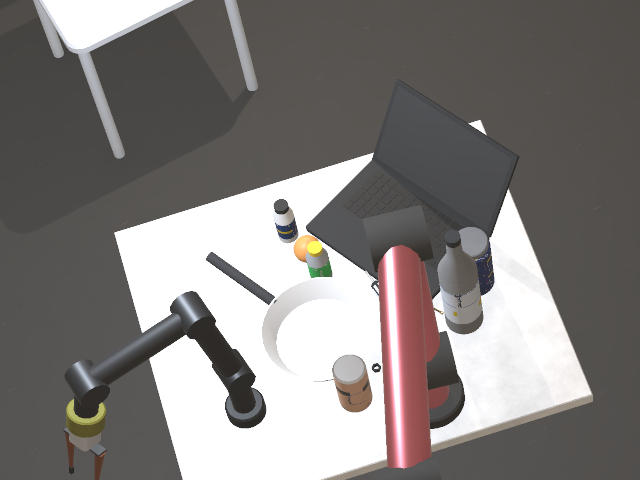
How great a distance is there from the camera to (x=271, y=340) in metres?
4.462

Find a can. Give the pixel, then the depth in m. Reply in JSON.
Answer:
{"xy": [352, 383], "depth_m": 4.269}

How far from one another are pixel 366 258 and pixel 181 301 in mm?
620

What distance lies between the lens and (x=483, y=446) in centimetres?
503.5

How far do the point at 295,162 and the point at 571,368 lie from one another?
1.366 meters

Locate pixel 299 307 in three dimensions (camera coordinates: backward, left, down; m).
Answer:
(-4.512, 0.041, 0.137)

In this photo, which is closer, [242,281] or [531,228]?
[242,281]

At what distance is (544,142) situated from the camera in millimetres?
5464

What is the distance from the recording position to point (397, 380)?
3916 millimetres

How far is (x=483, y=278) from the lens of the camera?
14.504ft

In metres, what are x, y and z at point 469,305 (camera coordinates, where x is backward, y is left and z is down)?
(-4.347, -0.291, 0.128)

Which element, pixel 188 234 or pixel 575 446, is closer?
pixel 188 234

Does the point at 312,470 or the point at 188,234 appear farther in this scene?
the point at 188,234

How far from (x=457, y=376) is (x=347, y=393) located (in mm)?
230

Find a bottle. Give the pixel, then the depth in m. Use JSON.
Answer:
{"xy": [285, 221], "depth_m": 4.539}

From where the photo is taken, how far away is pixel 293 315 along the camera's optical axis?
450.4cm

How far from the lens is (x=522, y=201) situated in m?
5.379

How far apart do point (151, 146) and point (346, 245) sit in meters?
1.174

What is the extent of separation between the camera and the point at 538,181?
17.731ft
